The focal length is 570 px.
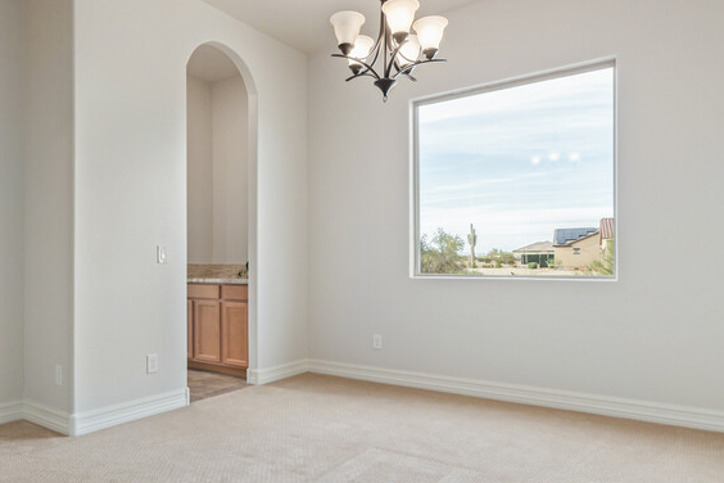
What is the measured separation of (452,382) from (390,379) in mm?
554

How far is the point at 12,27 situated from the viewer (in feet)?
11.8

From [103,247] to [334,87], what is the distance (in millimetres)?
2699

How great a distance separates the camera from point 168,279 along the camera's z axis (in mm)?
3954

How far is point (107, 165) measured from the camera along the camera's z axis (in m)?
3.53

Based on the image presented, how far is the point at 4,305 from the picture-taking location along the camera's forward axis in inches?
137

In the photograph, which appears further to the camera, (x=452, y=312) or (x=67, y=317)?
(x=452, y=312)

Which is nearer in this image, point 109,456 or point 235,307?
point 109,456

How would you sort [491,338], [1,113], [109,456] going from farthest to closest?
[491,338]
[1,113]
[109,456]

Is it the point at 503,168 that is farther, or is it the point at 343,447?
the point at 503,168

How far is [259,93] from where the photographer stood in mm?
4846

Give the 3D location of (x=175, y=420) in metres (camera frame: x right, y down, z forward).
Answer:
(-1.24, 1.19, 3.61)

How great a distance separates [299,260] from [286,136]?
1140mm

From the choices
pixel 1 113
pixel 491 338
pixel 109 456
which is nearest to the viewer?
pixel 109 456

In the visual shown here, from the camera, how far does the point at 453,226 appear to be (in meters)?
4.78

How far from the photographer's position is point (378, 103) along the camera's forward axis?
5021 mm

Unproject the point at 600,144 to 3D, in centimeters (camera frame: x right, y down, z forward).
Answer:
(163, -67, 420)

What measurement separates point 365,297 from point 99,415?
96.2 inches

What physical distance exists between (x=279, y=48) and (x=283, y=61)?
0.38 feet

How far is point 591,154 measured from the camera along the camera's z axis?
4233mm

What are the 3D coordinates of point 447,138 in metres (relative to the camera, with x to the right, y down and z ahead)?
(0.68, -0.85, 4.83)

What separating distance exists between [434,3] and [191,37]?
1.89m

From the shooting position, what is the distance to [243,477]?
2675mm
